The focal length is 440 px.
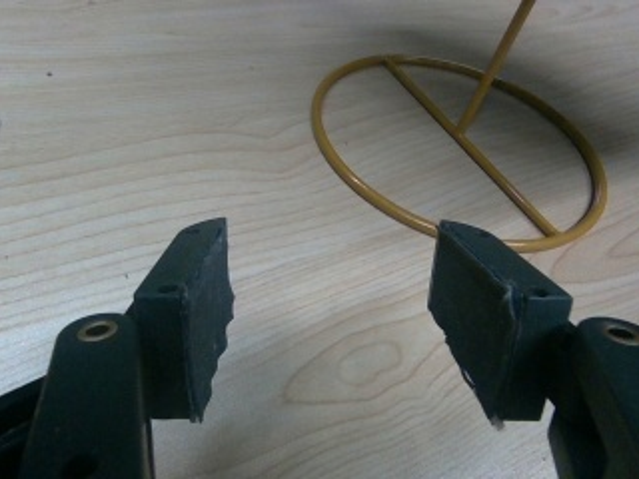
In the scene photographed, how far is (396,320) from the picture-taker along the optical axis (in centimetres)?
16.2

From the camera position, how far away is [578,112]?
0.956ft

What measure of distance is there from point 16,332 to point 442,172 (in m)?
0.20

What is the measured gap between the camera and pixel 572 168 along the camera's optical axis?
250 millimetres

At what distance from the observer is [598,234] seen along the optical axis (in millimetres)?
215

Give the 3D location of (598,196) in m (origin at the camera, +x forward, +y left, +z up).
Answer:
(0.231, -0.143, 0.022)

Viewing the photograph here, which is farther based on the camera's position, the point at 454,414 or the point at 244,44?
the point at 244,44

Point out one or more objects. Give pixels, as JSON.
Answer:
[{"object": "thin yellow wire stand", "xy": [468, 150]}]

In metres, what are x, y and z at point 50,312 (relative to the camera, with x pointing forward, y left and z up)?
(0.137, 0.088, -0.024)

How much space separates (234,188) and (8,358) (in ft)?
0.34

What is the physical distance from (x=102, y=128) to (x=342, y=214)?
0.392 ft

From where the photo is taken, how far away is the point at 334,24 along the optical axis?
0.32 meters

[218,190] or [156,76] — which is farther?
[156,76]

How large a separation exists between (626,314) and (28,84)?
0.29m

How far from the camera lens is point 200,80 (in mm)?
239

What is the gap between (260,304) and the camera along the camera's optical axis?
0.15 m

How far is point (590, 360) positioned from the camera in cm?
6.6
